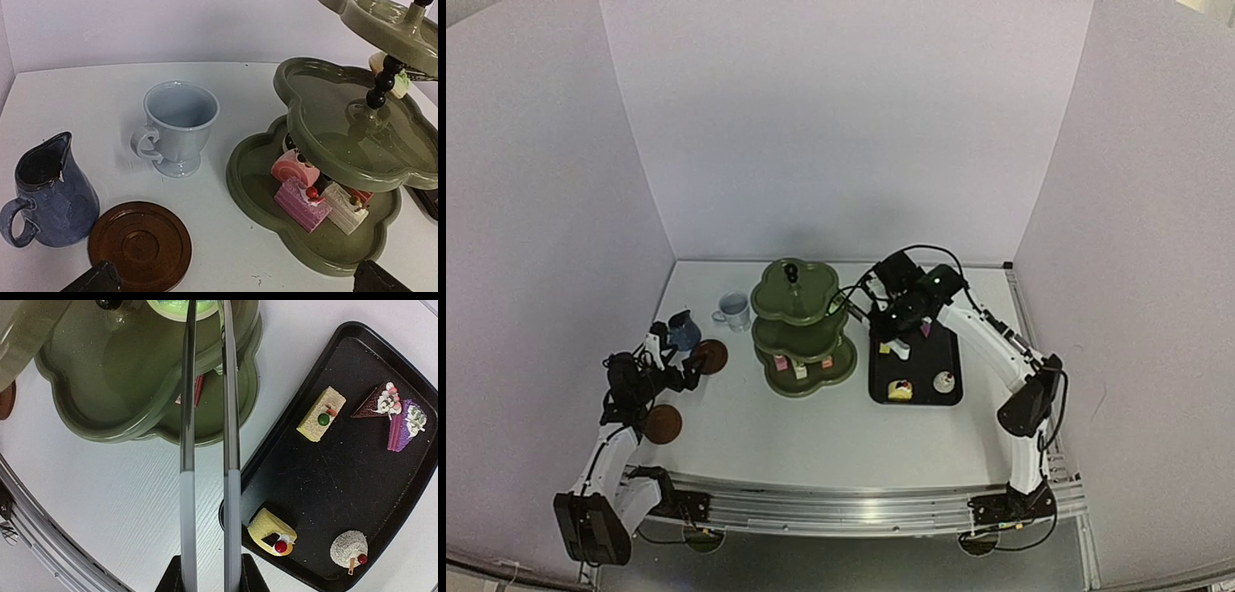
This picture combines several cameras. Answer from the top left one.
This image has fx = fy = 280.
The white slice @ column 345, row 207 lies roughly 0.277 m from the fingertips.
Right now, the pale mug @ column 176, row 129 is 0.206 m from the gripper tips.
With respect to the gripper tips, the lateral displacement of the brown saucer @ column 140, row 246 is 0.104 m to the left.
